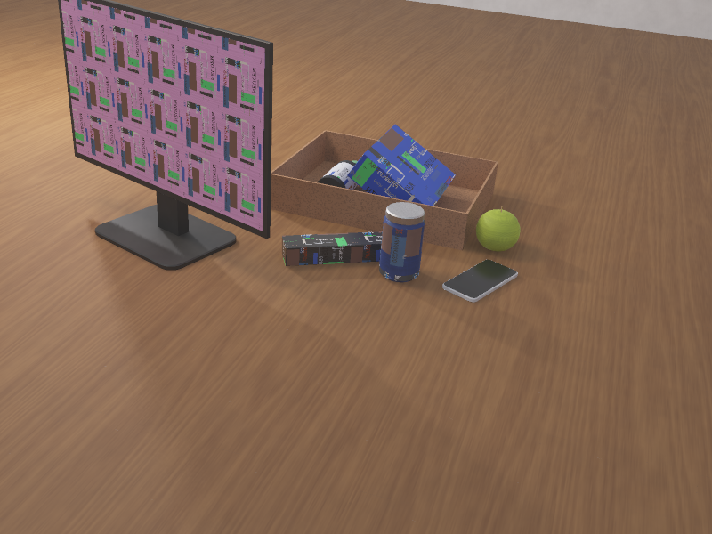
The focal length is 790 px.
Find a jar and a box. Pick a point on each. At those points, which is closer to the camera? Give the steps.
Jar: pixel (401, 242), depth ≈ 131.6 cm
Box: pixel (401, 170), depth ≈ 154.2 cm
Compare the depths: 131.6 < 154.2
Answer: jar
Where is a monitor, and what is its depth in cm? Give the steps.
Location: (172, 124)
Edges: (165, 15), (165, 269)
Apparent size = 269 − 15 = 254 px
Real size ≈ 41.0 cm
Distance from the camera = focal length × real size / apparent size = 790 × 41.0 / 254 = 127.5 cm
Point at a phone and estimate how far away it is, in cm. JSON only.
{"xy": [480, 280], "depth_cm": 136.5}
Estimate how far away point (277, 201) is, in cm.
157.3
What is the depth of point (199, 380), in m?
1.08
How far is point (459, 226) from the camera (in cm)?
146.2
